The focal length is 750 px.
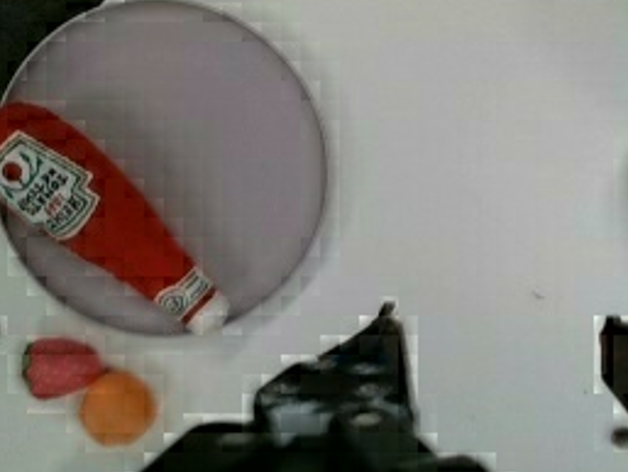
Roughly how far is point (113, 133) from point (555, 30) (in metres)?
0.34

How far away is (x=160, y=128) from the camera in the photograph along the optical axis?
569mm

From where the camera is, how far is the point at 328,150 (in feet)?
1.88

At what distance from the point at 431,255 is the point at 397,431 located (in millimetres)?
475

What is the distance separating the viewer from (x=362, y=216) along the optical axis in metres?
0.57

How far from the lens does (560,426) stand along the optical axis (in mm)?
577

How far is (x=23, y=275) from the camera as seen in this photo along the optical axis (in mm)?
580

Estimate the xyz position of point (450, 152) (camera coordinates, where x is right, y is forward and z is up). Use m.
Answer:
(0.105, 0.572, 0.064)

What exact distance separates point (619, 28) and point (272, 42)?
26.7 centimetres

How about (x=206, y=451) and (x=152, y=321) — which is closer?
(x=206, y=451)

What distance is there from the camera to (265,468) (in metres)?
0.10

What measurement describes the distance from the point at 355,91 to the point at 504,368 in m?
0.24

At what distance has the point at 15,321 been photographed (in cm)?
58.2

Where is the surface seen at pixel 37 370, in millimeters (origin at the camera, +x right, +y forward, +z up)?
(-197, 560, -96)

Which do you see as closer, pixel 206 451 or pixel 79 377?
pixel 206 451

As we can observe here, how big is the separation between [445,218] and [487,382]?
0.427ft

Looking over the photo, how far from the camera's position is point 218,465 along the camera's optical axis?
0.320 feet

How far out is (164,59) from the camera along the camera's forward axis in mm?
565

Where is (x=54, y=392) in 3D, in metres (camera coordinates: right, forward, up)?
(-0.187, 0.564, -0.113)

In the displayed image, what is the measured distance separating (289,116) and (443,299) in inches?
7.19
